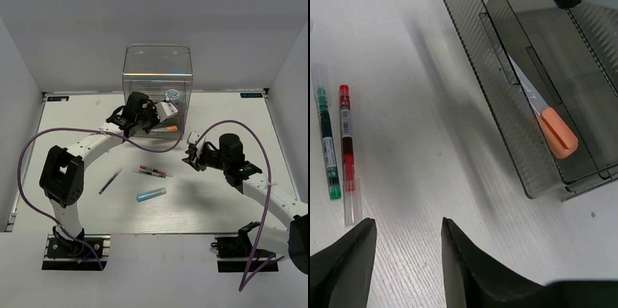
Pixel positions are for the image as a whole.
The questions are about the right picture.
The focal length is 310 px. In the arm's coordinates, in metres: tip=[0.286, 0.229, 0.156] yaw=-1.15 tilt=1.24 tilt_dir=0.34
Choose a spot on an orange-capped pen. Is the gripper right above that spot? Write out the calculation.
Orange-capped pen: at (549, 123)
Going straight down, the gripper lands at: (375, 262)
Offset right in the image: about 0.137 m
Offset up in the image: about 0.114 m
Image right, in the arm's axes = (cos(yaw), sin(yaw)) = (cos(-1.15), sin(-1.15)) = (0.408, -0.913)
Image up, in the arm's axes = (-sin(yaw), cos(yaw)) = (0.913, 0.408)
Move = offset right * image right + offset up * image up = 0.137 * (0.408, -0.913) + 0.114 * (0.913, 0.408) = (0.160, -0.079) m
New position = tip + move = (0.286, 0.229) + (0.160, -0.079) = (0.446, 0.150) m
Distance to move = sqrt(0.160^2 + (-0.079)^2) = 0.178 m
Lined up (within 0.02 m)? 0.178 >= 0.02, so no
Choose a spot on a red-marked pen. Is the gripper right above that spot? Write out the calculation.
Red-marked pen: at (348, 147)
Going straight down, the gripper lands at: (375, 262)
Offset right in the image: about -0.033 m
Offset up in the image: about 0.102 m
Image right, in the arm's axes = (cos(yaw), sin(yaw)) = (cos(-1.15), sin(-1.15)) = (0.408, -0.913)
Image up, in the arm's axes = (-sin(yaw), cos(yaw)) = (0.913, 0.408)
Move = offset right * image right + offset up * image up = -0.033 * (0.408, -0.913) + 0.102 * (0.913, 0.408) = (0.080, 0.072) m
New position = tip + move = (0.286, 0.229) + (0.080, 0.072) = (0.366, 0.301) m
Distance to move = sqrt(0.080^2 + 0.072^2) = 0.108 m
Lined up (within 0.02 m)? 0.108 >= 0.02, so no
